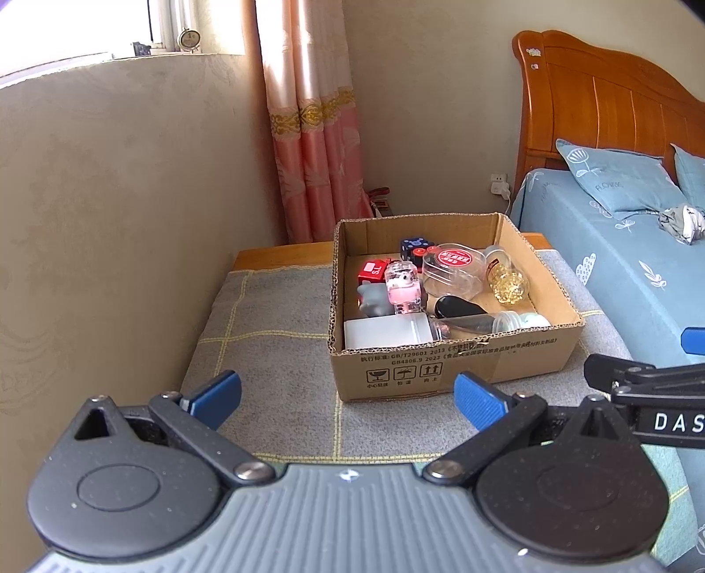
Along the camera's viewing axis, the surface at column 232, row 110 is fifty-three centimetres out.
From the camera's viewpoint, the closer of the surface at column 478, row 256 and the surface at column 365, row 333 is the surface at column 365, row 333.
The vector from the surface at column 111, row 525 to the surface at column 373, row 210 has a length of one hundred thirty-six centimetres.
